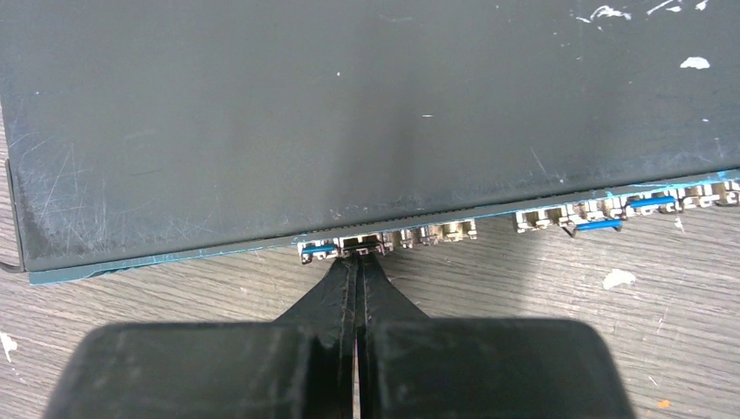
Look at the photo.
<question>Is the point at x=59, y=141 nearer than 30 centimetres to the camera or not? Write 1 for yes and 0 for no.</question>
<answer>1</answer>
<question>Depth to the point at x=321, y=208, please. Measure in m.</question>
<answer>roughly 0.107 metres</answer>
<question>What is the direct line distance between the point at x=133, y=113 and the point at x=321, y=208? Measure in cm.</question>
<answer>roughly 6.9 centimetres</answer>
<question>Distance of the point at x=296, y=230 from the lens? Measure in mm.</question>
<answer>roughly 109 millimetres</answer>
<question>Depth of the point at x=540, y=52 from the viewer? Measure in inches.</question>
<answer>roughly 3.8 inches</answer>
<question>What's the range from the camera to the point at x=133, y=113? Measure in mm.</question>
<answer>roughly 118 millimetres</answer>
